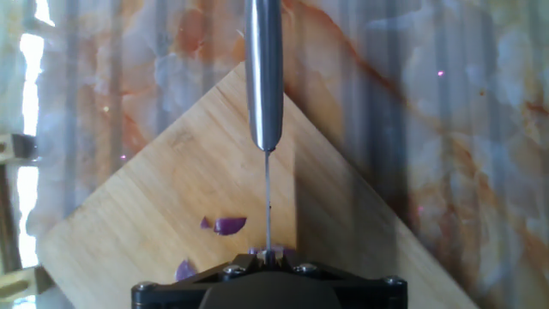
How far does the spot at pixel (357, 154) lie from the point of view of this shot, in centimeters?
32.7
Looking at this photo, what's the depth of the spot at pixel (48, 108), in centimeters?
33.9
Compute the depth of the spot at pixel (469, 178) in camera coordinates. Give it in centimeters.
32.3
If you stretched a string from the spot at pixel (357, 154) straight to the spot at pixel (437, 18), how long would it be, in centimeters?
13.7
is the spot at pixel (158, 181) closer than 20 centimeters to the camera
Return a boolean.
False
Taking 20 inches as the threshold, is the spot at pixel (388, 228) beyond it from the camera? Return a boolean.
False
